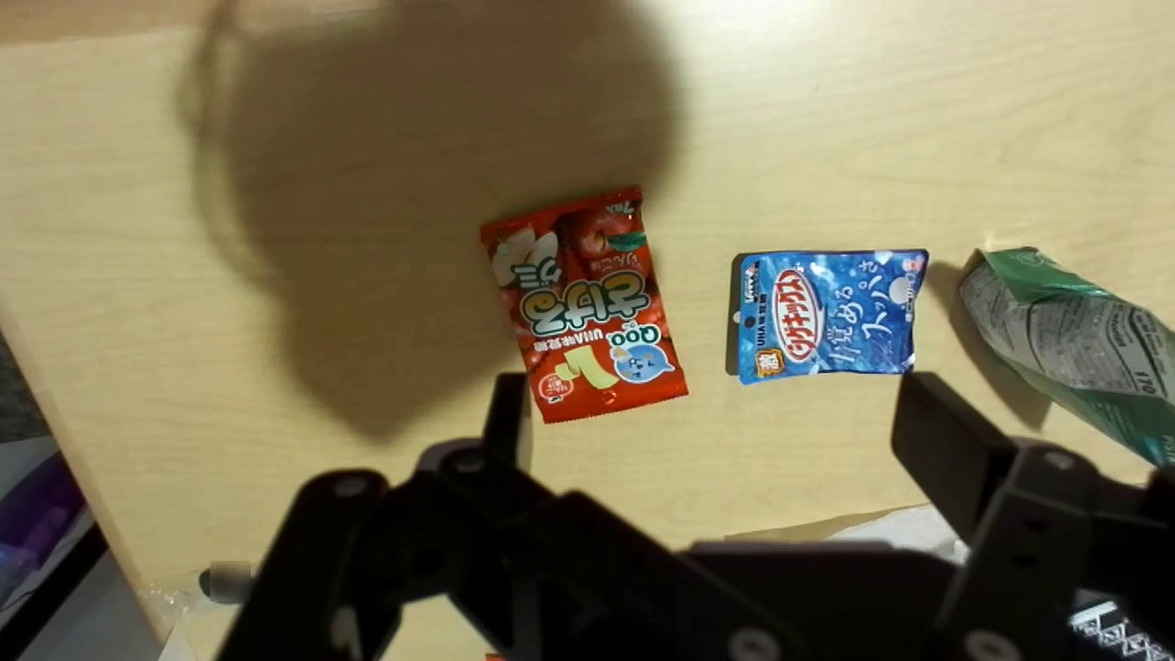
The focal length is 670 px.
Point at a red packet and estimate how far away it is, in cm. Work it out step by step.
Location: (584, 306)
Edge pixels: (558, 205), (608, 413)
Size in pixels = √((608 − 558)² + (413 − 205)²) = 214 px
Physical size ≈ 14.4 cm
Distance = focal length × physical size / size in pixels = 670 × 14.4 / 214 = 45.1 cm
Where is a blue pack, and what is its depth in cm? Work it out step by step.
Location: (832, 314)
Edge pixels: (730, 318), (914, 316)
Size in pixels = √((914 − 730)² + (318 − 316)²) = 184 px
Physical size ≈ 11.8 cm
Distance = focal length × physical size / size in pixels = 670 × 11.8 / 184 = 43.0 cm
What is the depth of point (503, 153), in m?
0.40
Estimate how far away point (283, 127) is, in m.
0.39
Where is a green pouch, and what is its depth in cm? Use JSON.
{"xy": [1084, 343], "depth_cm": 33.4}
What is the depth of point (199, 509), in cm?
50.4
